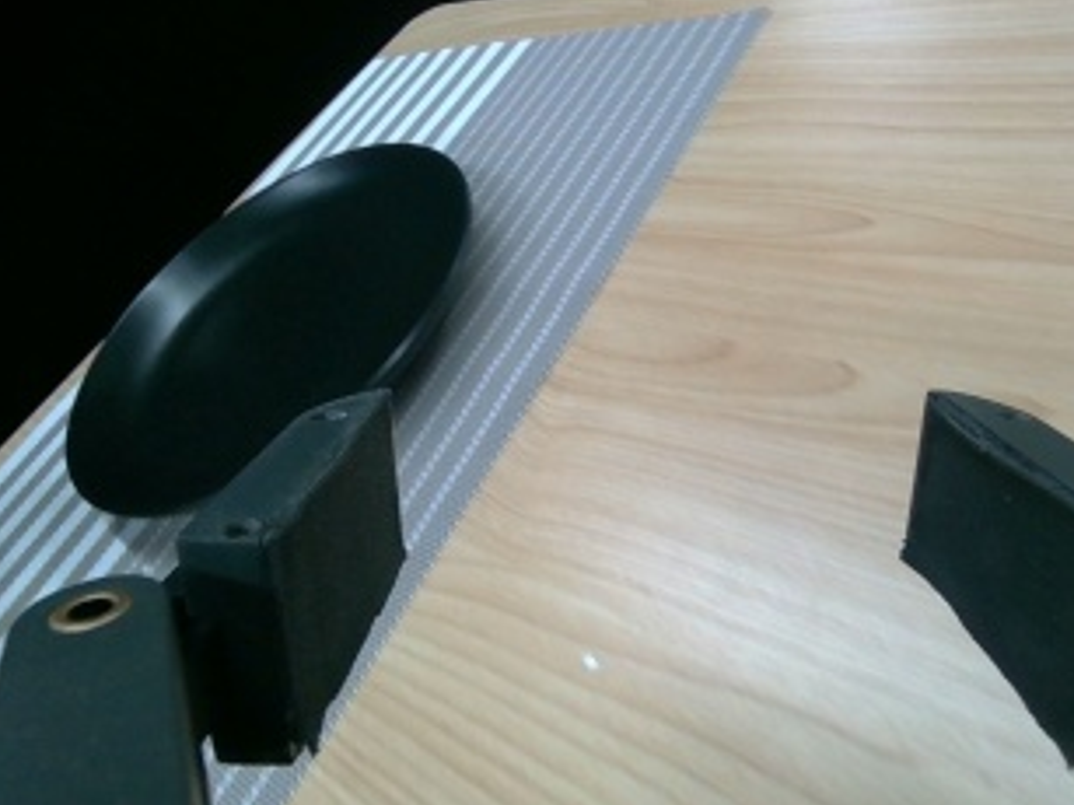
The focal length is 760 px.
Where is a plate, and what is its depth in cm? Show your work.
Pixel: (288, 313)
Endpoints: (66, 444), (468, 203)
Apparent size = √((468 - 66)² + (444 - 203)²) = 469 px
Real size ≈ 20.7 cm
Distance = focal length × real size / apparent size = 760 × 20.7 / 469 = 33.5 cm
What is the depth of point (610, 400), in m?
0.258
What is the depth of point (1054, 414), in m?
0.194
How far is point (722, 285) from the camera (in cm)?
26.9
